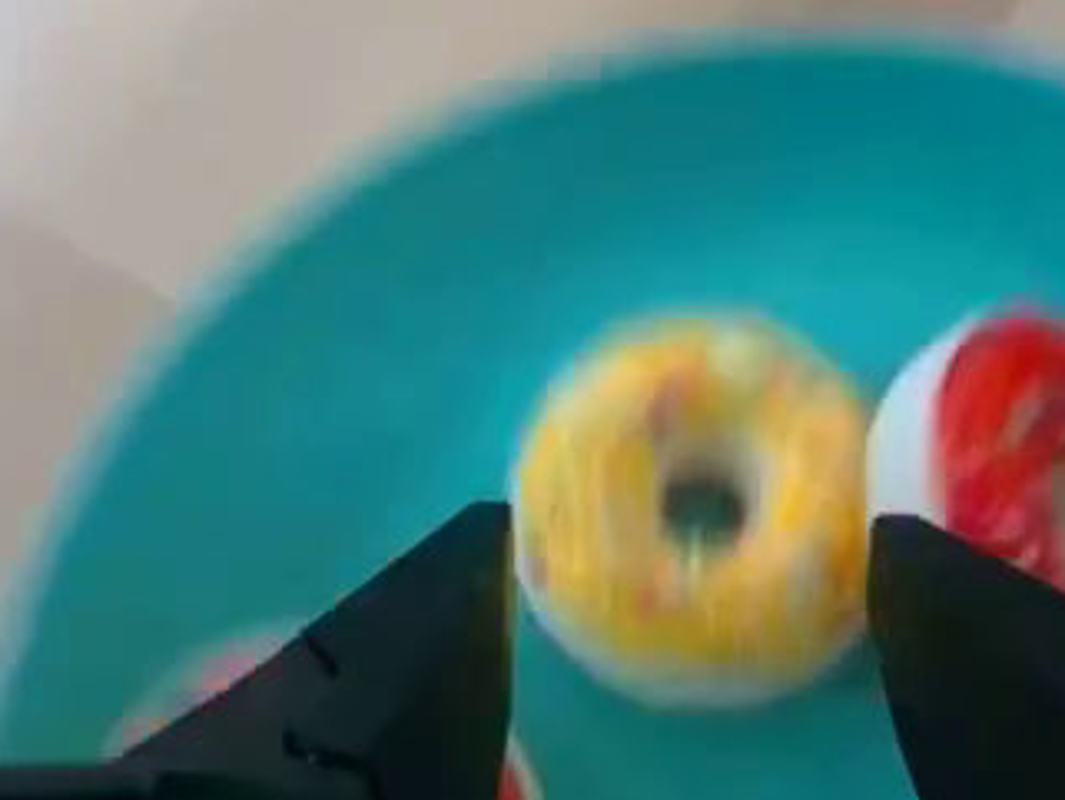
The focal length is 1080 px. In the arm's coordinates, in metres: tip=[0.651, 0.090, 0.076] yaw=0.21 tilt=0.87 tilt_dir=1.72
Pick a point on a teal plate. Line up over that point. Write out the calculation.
Teal plate: pixel (860, 187)
Where the gripper would land: (681, 619)
Error right in the image: about 0.031 m
Error up in the image: about 0.071 m
Image right, in the arm's axes = (cos(yaw), sin(yaw)) = (cos(0.21), sin(0.21)) = (0.978, 0.208)
Image up, in the arm's axes = (-sin(yaw), cos(yaw)) = (-0.208, 0.978)
Move = error right * image right + error up * image up = 0.031 * (0.978, 0.208) + 0.071 * (-0.208, 0.978) = (0.016, 0.076) m
Target = tip + move = (0.651, 0.090) + (0.016, 0.076) = (0.667, 0.166) m
Length of the move = sqrt(0.016^2 + 0.076^2) = 0.078 m
Lined up already (within 0.02 m)? 0.078 >= 0.02, so no
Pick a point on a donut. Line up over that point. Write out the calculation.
Donut: pixel (691, 453)
Where the gripper would land: (681, 619)
Error right in the image: about 0.003 m
Error up in the image: about 0.023 m
Image right, in the arm's axes = (cos(yaw), sin(yaw)) = (cos(0.21), sin(0.21)) = (0.978, 0.208)
Image up, in the arm's axes = (-sin(yaw), cos(yaw)) = (-0.208, 0.978)
Move = error right * image right + error up * image up = 0.003 * (0.978, 0.208) + 0.023 * (-0.208, 0.978) = (-0.002, 0.023) m
Target = tip + move = (0.651, 0.090) + (-0.002, 0.023) = (0.649, 0.113) m
Length of the move = sqrt((-0.002)^2 + 0.023^2) = 0.023 m
Lined up already (within 0.02 m)? 0.023 >= 0.02, so no
